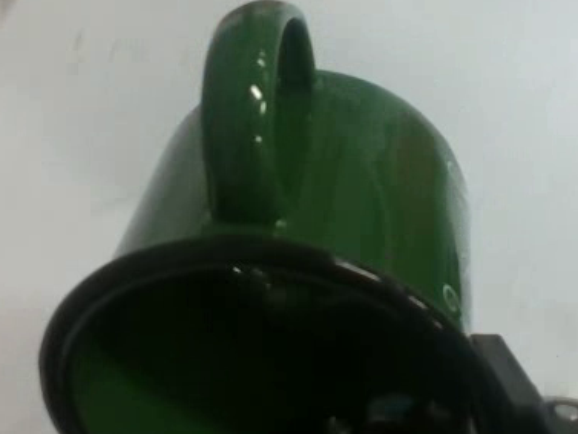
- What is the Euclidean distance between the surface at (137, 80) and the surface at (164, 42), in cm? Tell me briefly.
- The distance of the surface at (137, 80) from the surface at (164, 42) is about 2.1cm.
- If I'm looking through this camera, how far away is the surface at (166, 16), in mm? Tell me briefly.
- In camera coordinates, the surface at (166, 16) has a depth of 400mm.
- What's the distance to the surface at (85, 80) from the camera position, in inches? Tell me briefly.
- The range from the camera to the surface at (85, 80) is 15.5in.
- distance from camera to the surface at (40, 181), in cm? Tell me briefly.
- From the viewpoint of this photo, the surface at (40, 181) is 38.9cm away.
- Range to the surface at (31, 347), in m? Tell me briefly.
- The surface at (31, 347) sits 0.378m from the camera.
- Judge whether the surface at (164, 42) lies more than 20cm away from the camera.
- Yep.
